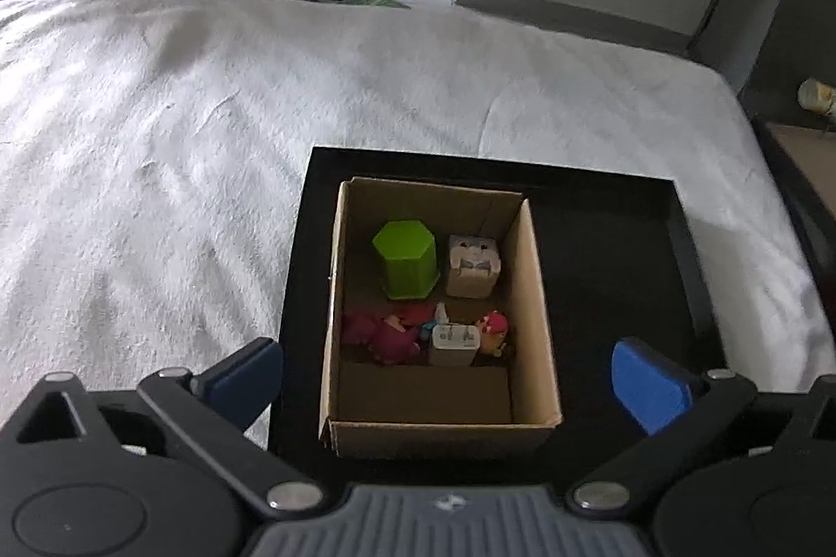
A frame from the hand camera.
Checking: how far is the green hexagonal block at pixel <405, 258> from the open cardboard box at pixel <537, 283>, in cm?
Roughly 11.2 cm.

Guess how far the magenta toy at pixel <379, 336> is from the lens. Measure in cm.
About 41.9 cm from the camera.

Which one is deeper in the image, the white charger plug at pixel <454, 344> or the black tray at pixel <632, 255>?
The black tray is more distant.

